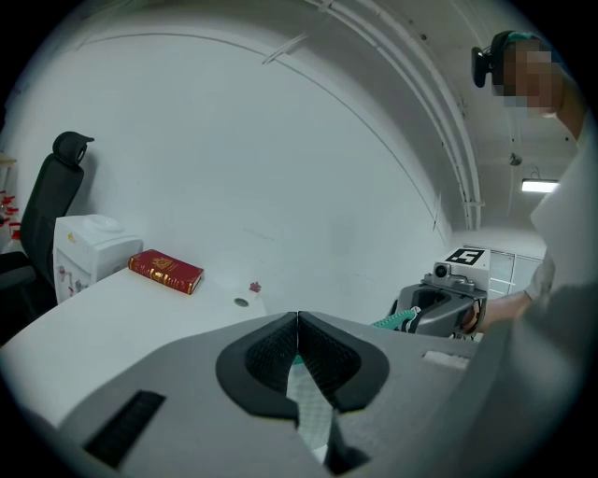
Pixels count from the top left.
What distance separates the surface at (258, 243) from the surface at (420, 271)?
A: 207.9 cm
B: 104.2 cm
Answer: A
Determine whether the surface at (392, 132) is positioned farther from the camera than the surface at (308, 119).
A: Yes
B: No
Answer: A
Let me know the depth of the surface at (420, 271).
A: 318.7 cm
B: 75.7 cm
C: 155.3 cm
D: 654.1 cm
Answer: C
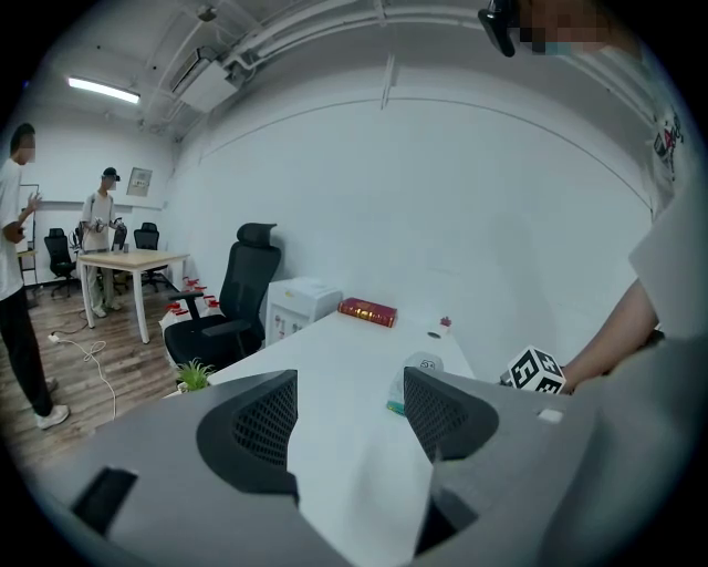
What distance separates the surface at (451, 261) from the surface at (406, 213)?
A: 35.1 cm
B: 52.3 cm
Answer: A
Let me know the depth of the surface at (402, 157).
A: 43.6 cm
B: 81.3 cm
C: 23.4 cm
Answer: B
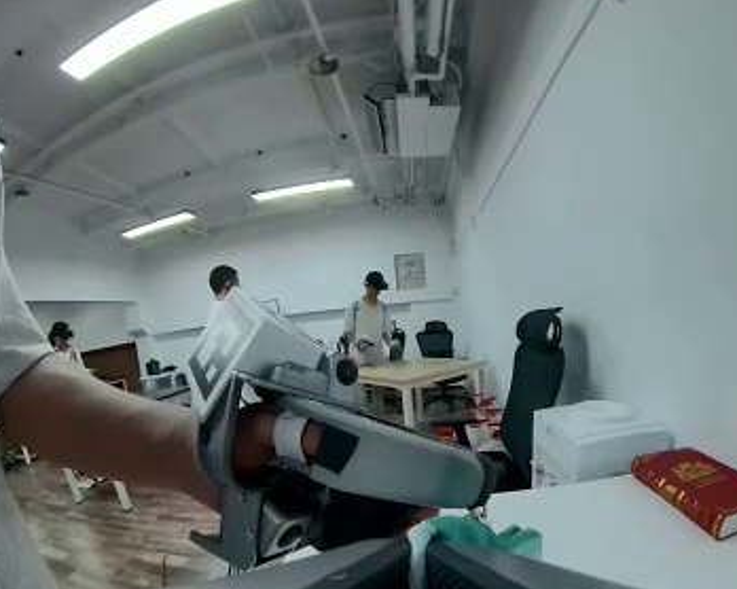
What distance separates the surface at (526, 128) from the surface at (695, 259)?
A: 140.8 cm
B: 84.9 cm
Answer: A
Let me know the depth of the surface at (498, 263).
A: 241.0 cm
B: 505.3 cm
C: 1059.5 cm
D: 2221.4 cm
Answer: A
